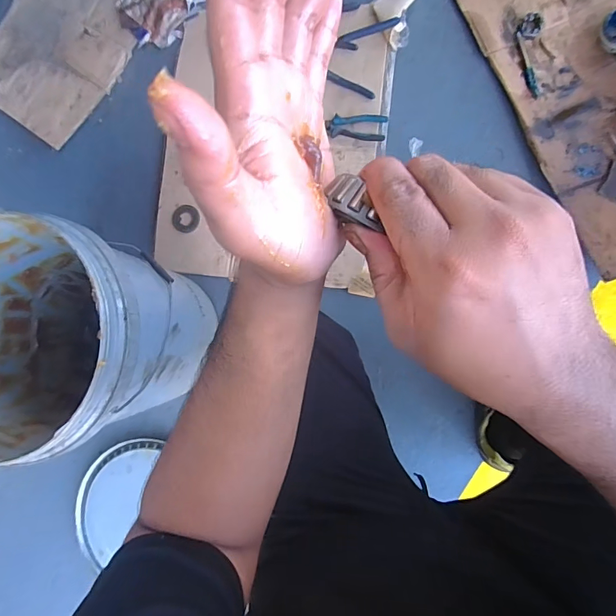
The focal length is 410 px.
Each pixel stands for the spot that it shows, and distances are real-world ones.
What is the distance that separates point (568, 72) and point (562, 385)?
842 millimetres

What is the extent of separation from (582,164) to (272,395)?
0.769 meters

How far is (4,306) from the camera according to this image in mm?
661

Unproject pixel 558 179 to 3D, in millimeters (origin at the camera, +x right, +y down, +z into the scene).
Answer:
(442, -226, 720)

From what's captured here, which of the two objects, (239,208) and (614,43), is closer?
(239,208)

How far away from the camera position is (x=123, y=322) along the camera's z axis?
1.606ft

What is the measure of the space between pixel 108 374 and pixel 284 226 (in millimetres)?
396

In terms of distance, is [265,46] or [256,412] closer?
[265,46]

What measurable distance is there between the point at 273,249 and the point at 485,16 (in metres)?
0.900

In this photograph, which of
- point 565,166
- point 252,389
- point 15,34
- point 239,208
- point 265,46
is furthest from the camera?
point 15,34

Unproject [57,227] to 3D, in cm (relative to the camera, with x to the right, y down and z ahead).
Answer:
(-30.0, -9.6, 48.9)

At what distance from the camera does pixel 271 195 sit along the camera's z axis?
6.60 inches

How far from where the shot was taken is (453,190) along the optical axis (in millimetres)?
166

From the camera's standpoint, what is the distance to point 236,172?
0.145 m

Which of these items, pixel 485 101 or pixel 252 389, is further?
pixel 485 101

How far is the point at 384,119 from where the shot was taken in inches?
31.74

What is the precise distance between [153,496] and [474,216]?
0.278 m

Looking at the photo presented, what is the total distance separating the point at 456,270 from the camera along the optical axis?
0.152m

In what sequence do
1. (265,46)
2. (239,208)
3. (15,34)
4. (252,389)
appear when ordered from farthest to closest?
(15,34) → (252,389) → (265,46) → (239,208)

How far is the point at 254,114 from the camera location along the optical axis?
17.1cm

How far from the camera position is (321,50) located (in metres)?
0.218

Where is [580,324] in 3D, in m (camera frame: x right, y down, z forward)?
(0.113, 0.007, 0.170)

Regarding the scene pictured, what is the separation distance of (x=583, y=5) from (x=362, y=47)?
41.4cm
